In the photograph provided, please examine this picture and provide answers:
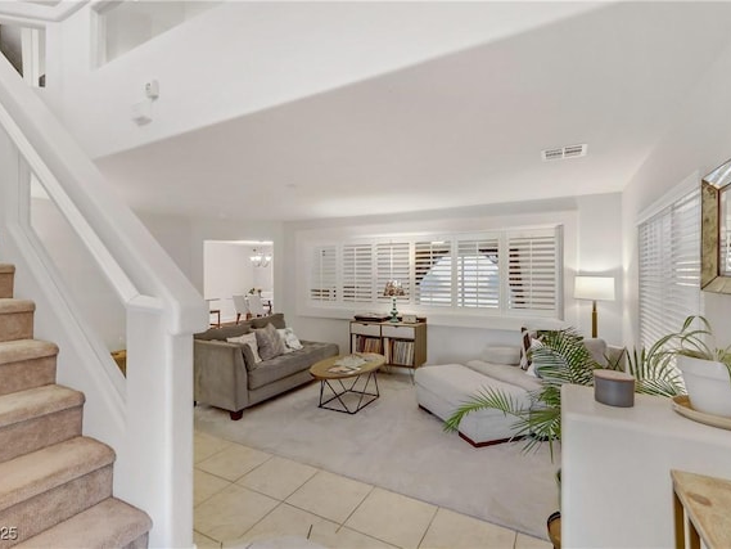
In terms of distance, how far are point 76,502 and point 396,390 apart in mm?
3777

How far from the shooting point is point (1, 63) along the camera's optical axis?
164 centimetres

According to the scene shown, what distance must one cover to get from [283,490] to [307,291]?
399 cm

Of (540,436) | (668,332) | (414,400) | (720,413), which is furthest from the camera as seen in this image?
(414,400)

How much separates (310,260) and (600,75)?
16.4 feet

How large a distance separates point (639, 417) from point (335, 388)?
376cm

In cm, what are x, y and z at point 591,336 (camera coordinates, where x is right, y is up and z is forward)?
(248, -68, 408)

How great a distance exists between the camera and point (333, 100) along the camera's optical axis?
1.84 metres

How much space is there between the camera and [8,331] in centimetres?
149

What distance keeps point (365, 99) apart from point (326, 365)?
2.95 m

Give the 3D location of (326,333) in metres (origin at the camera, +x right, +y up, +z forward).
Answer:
(-0.65, -0.99, 6.07)

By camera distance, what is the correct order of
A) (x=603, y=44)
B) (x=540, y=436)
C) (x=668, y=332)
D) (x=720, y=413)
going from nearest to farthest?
(x=720, y=413) < (x=603, y=44) < (x=540, y=436) < (x=668, y=332)

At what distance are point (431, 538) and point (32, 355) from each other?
2.11 meters

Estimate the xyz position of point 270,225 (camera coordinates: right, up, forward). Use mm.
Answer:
(-1672, 854, 6335)

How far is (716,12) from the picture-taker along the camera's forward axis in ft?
4.20

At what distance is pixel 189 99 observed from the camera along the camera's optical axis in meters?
2.22

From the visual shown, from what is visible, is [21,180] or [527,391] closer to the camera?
[21,180]

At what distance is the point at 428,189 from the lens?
3832 millimetres

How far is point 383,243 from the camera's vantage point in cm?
555

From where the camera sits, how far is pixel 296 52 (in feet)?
6.03

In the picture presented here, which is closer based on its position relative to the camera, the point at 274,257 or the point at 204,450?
the point at 204,450

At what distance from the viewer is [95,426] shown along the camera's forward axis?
1296mm

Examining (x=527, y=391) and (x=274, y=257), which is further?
(x=274, y=257)
